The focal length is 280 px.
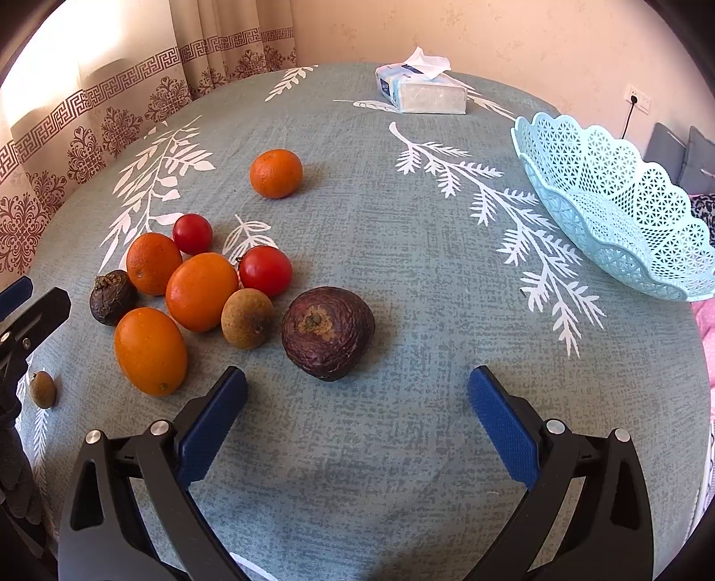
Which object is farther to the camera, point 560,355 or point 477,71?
point 477,71

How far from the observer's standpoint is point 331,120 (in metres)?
0.27

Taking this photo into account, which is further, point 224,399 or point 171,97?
point 171,97

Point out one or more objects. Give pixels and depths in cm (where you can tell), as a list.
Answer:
- tissue box (422, 90): 25.4 cm
- teal tablecloth (358, 447): 9.4 cm
- light blue lattice basket (626, 215)
- dark wrinkled fruit (327, 333): 10.5 cm
- lone orange (276, 173): 17.2 cm
- brown kiwi-like fruit (247, 317): 11.2 cm

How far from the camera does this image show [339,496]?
8.2 cm

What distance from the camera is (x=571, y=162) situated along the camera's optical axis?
18.4 cm

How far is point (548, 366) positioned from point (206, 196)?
271 mm

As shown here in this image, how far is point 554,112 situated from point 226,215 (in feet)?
1.80

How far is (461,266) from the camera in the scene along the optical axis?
0.14m

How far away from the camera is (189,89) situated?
457 mm

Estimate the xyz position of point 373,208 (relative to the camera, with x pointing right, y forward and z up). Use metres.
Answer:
(0.013, 0.176, 0.056)

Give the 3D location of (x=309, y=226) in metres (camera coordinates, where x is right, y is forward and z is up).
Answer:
(-0.028, 0.170, 0.042)

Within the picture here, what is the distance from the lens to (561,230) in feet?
0.53

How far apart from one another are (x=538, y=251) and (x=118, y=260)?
32.0 cm

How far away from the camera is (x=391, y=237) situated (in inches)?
6.33

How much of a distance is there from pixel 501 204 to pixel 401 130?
137mm

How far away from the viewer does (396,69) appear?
28.8 centimetres

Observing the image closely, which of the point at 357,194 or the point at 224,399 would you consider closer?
the point at 224,399
